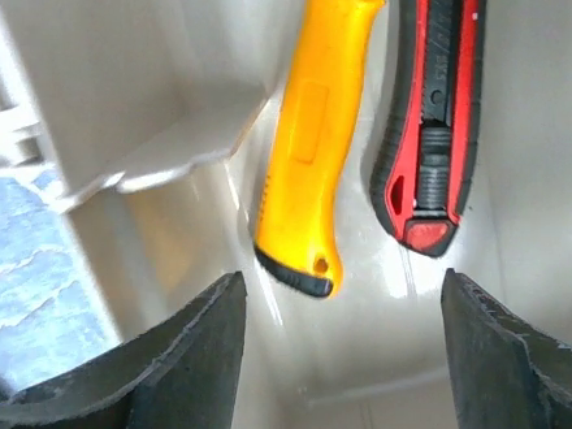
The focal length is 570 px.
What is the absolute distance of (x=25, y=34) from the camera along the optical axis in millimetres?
125

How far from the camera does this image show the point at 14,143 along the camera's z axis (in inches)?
5.41

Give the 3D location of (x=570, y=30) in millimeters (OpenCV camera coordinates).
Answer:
(114, -74, 215)

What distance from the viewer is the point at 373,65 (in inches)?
8.73

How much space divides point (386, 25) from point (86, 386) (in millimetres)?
179

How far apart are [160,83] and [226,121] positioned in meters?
0.04

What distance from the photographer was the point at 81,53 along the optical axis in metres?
0.14

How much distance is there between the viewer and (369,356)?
266 mm

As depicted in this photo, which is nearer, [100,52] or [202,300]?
[202,300]

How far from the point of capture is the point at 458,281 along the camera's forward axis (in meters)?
0.13

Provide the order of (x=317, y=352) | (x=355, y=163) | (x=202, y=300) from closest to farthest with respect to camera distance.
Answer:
(x=202, y=300)
(x=355, y=163)
(x=317, y=352)

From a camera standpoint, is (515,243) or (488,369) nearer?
(488,369)

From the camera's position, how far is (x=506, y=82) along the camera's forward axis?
222 millimetres

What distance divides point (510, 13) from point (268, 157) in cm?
11.3

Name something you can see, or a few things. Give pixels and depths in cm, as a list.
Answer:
- utility knife (436, 73): 20.7 cm
- yellow knife (312, 138): 21.2 cm

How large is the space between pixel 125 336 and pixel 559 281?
0.655 ft

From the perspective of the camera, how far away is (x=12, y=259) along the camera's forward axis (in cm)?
25.8

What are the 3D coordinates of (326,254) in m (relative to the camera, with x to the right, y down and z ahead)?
(0.017, 0.016, 0.222)
